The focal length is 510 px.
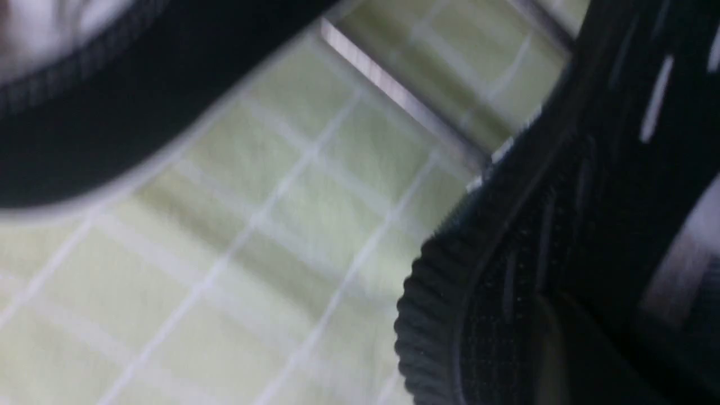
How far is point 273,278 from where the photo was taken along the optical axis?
21.8 cm

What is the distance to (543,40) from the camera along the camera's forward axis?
263 mm

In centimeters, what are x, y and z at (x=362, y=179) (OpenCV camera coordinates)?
(-0.4, -1.5, 23.5)

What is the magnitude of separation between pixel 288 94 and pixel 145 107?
0.058m

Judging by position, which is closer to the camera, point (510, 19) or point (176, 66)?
point (176, 66)

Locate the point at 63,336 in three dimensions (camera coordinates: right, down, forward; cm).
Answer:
(-11.4, 4.6, 19.0)

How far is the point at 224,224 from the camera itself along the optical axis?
0.213m

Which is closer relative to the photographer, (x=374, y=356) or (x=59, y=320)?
(x=59, y=320)

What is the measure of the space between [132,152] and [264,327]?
0.289ft

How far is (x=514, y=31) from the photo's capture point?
0.847ft

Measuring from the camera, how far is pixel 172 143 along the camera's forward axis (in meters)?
0.208

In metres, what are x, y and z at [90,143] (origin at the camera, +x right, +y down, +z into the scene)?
(-0.107, -0.026, 0.196)

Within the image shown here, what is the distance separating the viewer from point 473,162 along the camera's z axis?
0.253 m

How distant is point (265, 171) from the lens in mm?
221

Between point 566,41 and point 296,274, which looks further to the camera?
point 566,41

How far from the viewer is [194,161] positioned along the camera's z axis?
0.211 metres

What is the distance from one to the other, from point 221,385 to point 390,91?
148 mm

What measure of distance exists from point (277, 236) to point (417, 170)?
0.073 meters

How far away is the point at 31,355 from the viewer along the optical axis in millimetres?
187

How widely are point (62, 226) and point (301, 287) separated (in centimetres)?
9.5
